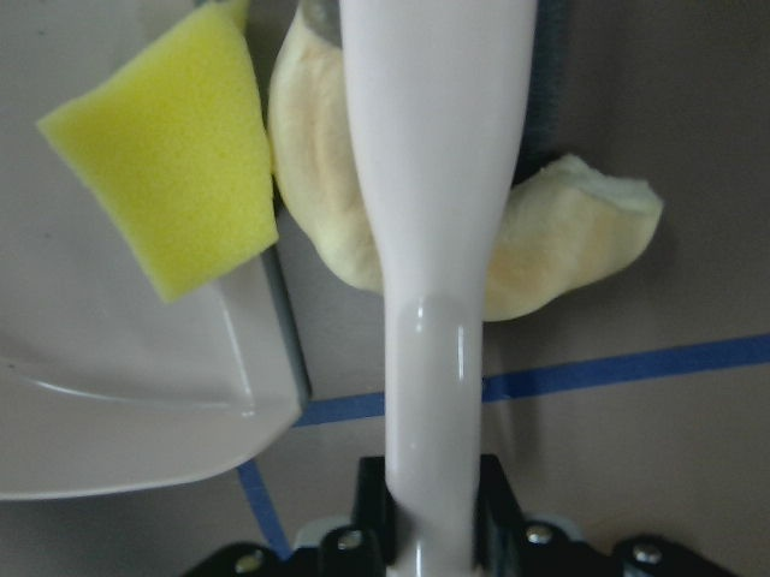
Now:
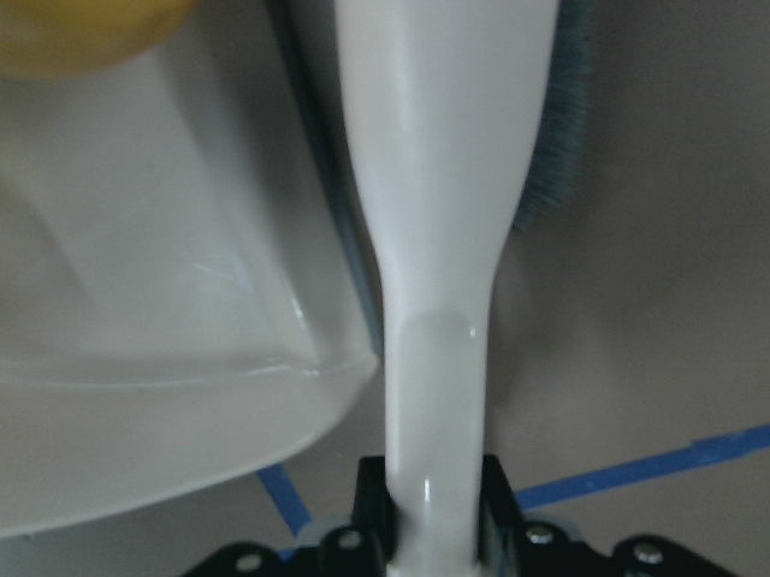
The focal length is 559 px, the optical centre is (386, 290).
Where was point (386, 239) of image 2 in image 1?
moved
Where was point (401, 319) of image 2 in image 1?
moved
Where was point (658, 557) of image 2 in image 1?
on the gripper
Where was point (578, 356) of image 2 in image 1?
out of view
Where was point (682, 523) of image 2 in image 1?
out of view
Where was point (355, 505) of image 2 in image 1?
on the gripper
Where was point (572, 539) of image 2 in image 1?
on the gripper
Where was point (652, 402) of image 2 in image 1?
out of view
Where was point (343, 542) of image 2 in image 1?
on the gripper
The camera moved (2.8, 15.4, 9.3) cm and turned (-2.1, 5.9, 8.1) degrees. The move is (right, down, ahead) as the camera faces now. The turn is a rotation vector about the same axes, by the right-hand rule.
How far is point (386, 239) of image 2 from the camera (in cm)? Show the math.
Match in image 1: it moved, so can't triangulate
Estimated depth ≈ 11.5 cm
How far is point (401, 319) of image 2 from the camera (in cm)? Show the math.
Match in image 1: it moved, so can't triangulate
Estimated depth ≈ 12.2 cm
